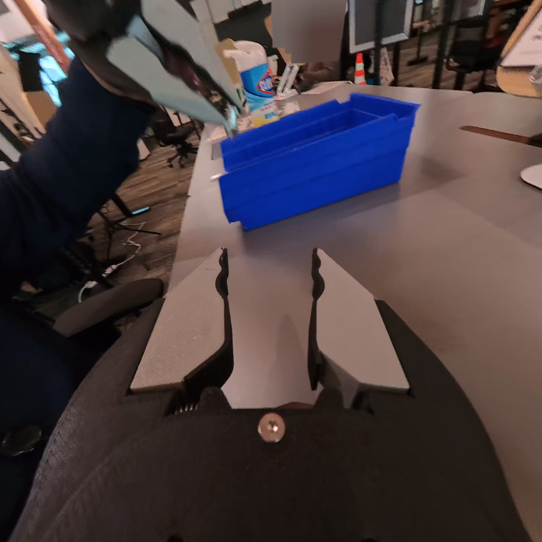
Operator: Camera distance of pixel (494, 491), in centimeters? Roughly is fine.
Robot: 4
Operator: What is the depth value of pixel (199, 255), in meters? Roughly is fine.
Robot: 0.38
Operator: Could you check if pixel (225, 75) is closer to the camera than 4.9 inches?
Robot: no
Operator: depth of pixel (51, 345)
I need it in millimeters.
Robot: 311
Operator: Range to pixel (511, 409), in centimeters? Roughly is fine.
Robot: 15
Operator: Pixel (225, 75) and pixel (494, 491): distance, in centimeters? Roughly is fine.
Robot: 25
